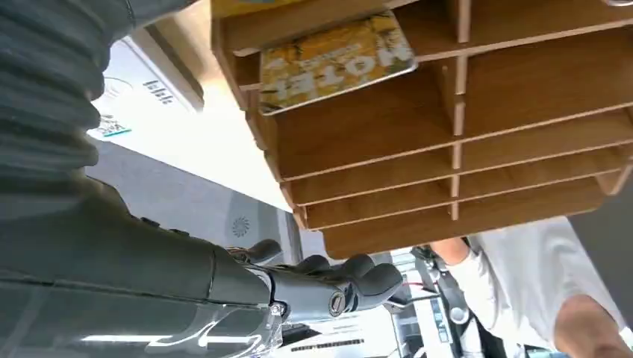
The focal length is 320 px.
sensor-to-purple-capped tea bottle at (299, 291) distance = can't see any purple-capped tea bottle
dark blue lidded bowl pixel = not found
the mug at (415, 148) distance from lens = not in frame
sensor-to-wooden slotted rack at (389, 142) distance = 18 cm
